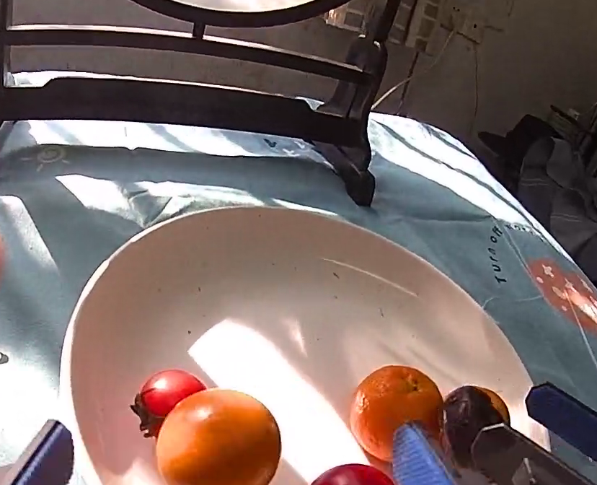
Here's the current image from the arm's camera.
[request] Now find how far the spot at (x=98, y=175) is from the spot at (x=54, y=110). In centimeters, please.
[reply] 8.8 centimeters
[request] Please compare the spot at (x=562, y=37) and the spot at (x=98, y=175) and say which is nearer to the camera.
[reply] the spot at (x=98, y=175)
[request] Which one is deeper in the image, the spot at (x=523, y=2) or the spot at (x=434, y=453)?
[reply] the spot at (x=523, y=2)
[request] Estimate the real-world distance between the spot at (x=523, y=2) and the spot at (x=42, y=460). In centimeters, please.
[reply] 151.1 centimeters
